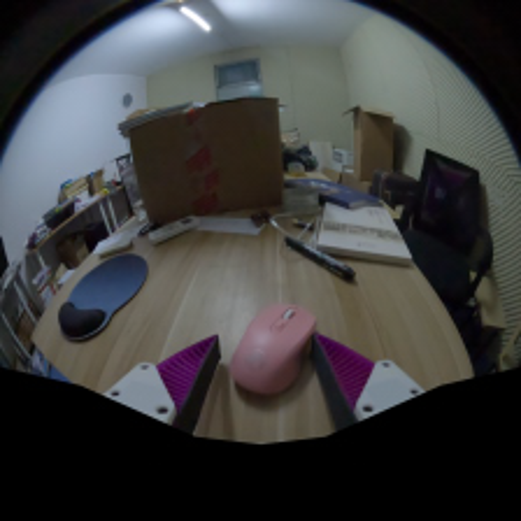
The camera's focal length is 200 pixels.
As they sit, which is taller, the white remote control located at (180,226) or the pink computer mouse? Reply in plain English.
The one that's taller is the pink computer mouse.

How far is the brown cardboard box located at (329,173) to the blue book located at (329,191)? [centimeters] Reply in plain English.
The distance of the brown cardboard box located at (329,173) from the blue book located at (329,191) is about 227.9 cm.

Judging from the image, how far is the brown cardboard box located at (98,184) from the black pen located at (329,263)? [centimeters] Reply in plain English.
The Euclidean distance from the brown cardboard box located at (98,184) to the black pen located at (329,263) measures 280.5 cm.

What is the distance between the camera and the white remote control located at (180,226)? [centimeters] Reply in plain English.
The distance from the camera to the white remote control located at (180,226) is 46.3 cm.

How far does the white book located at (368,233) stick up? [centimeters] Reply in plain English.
As it sits, the white book located at (368,233) is 1.7 cm tall.

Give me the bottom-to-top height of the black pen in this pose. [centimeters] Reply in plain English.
The black pen stands 1.5 cm high.

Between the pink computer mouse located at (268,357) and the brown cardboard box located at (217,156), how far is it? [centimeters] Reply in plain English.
Measured point to point, the brown cardboard box located at (217,156) and the pink computer mouse located at (268,357) are 48.0 cm apart.

